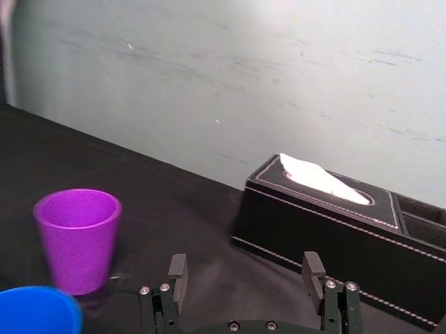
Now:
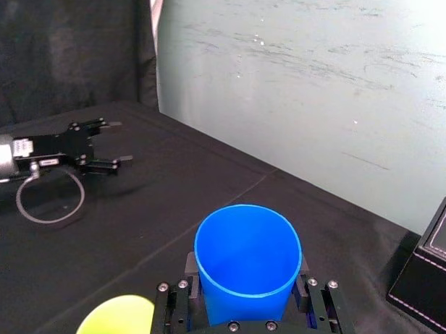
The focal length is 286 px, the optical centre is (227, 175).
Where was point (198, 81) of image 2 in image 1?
[62, 83]
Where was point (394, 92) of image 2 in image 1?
[245, 93]
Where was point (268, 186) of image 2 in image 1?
[127, 166]
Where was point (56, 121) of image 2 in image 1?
out of view
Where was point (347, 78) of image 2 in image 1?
[207, 80]
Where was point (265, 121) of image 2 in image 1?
[136, 124]
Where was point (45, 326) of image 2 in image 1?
out of view
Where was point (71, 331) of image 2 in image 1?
out of view
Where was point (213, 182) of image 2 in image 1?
[64, 162]
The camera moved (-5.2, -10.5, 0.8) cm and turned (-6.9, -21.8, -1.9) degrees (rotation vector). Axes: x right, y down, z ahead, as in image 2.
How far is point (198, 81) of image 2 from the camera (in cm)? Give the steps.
In image 1: (62, 83)
Lens distortion: small
With the camera's turn undone = (62, 83) rotated by (6.9, 21.8, 1.9) degrees = (185, 54)
Disparity in y = 54 - 81 = -27 px
Pixels from centre = 54 - 175 = -121 px
Depth = (focal length × move down - pixels from centre × move ahead) / disparity = (286 × (-10.5) - (-121) × 0.8) / (-27) = (-3003 - (-96.8)) / (-27) = -2906.2 / (-27) = 107.6 cm
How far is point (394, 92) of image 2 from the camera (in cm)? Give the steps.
In image 1: (245, 93)
Lens distortion: small
With the camera's turn undone = (245, 93) rotated by (6.9, 21.8, 1.9) degrees = (371, 45)
Disparity in y = 45 - 92 = -47 px
Pixels from centre = 45 - 175 = -130 px
Depth = (focal length × move down - pixels from centre × move ahead) / disparity = (286 × (-10.5) - (-130) × 0.8) / (-47) = (-3003 - (-104)) / (-47) = -2899 / (-47) = 61.7 cm
